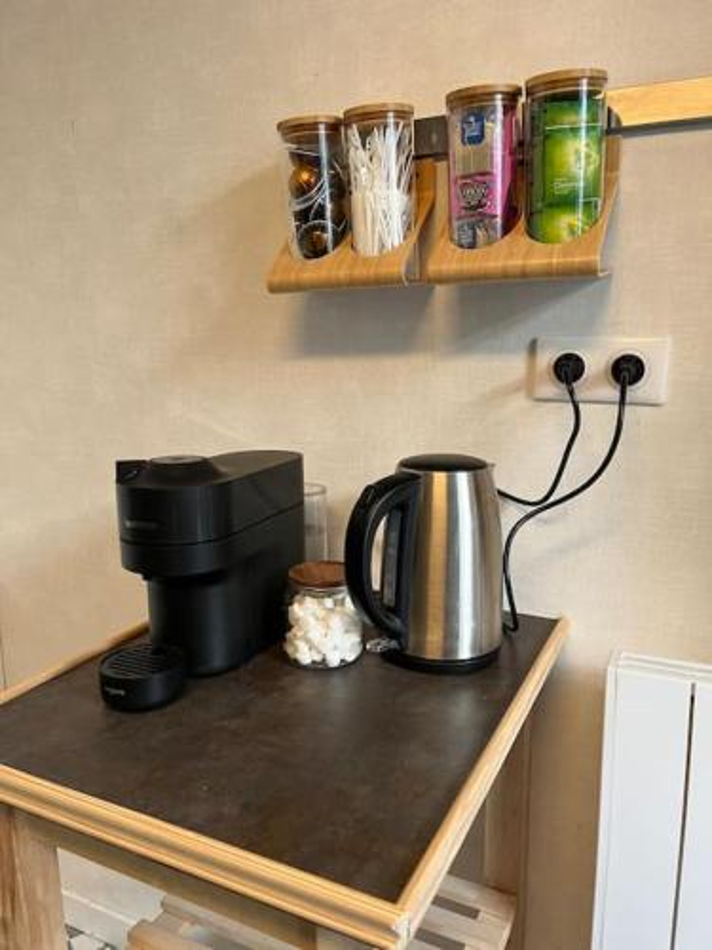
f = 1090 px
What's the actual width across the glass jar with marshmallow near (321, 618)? About 75 mm, judging by the image.
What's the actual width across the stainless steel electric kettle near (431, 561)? About 164 mm, judging by the image.
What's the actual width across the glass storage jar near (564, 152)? About 77 mm, judging by the image.
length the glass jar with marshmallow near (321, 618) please Roughly 118 mm at its longest.
